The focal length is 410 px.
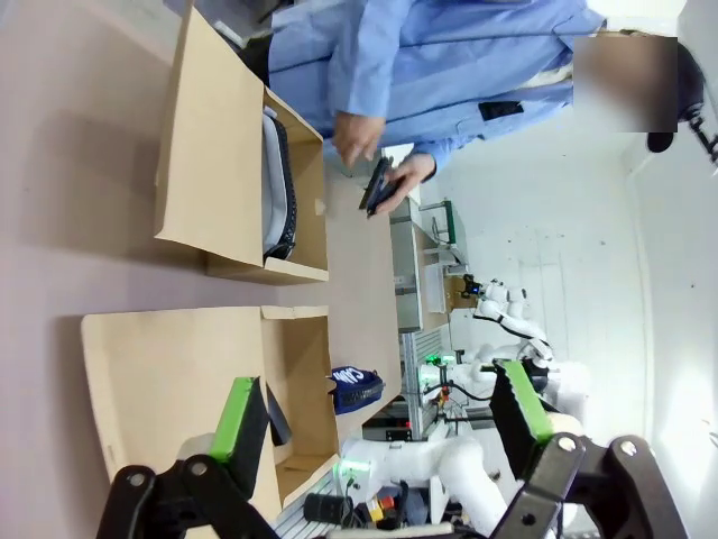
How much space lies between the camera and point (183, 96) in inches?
11.88

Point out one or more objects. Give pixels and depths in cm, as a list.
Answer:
- pouch (357, 387): 76.1 cm
- box (169, 383): 32.6 cm

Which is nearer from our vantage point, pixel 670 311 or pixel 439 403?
pixel 439 403

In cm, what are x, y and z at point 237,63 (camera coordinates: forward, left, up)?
(40.8, 13.9, 24.2)

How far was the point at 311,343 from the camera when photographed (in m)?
0.624

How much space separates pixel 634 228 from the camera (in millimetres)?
3153

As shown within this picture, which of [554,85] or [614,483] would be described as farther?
[554,85]

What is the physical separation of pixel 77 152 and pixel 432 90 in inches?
24.95

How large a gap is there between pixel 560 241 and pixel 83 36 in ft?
12.213

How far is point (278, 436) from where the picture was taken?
540 mm

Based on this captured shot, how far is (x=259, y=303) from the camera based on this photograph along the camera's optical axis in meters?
0.580

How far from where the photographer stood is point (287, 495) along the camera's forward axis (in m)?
0.446

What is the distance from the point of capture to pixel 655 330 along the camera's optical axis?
9.712 feet

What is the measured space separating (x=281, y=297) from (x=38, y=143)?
43.2cm

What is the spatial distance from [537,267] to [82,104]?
362.9 centimetres

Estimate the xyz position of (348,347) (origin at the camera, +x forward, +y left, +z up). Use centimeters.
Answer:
(86.7, 2.3, -15.5)

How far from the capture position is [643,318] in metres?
3.052

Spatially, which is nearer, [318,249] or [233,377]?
[233,377]
